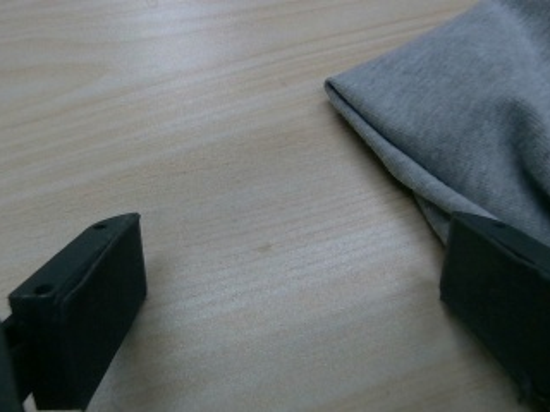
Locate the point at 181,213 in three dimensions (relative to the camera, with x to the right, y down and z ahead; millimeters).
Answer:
(-28, 2, 112)

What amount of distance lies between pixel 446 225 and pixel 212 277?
2.70 inches

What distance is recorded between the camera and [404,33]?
0.156 m

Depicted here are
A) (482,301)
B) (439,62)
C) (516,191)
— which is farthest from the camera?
(439,62)

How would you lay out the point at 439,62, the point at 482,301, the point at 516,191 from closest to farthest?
1. the point at 482,301
2. the point at 516,191
3. the point at 439,62

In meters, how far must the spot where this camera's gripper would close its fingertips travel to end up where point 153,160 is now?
0.052

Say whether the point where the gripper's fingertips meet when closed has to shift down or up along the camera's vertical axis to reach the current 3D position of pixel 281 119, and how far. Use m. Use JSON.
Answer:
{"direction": "up", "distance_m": 0.038}

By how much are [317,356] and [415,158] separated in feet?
0.214

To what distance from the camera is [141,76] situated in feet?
0.456

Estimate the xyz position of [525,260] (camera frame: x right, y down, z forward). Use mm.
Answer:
(45, 10, 68)

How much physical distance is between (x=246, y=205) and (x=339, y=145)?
0.126ft

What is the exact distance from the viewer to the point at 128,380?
3.56 inches

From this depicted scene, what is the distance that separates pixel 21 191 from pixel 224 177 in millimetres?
63

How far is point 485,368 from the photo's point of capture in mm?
96

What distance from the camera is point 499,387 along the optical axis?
0.094m

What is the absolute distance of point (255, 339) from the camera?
0.096 m

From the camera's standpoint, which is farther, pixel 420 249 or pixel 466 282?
pixel 420 249

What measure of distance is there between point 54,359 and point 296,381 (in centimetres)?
5.6

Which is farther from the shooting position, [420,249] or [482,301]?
[420,249]

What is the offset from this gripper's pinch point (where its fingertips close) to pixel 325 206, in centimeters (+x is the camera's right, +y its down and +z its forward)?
(0.9, -0.7, 0.1)

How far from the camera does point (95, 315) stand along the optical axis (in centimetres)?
6.6

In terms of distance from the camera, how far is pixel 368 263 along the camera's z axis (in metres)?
0.107

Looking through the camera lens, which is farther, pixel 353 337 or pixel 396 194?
pixel 396 194

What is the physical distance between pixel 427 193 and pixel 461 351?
0.142 feet

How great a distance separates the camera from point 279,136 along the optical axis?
127 millimetres

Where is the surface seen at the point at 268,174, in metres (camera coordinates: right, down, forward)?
(-0.002, -0.010, 0.120)

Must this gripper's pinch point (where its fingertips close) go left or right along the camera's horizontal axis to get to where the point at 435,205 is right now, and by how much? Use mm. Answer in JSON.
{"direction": "right", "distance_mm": 41}
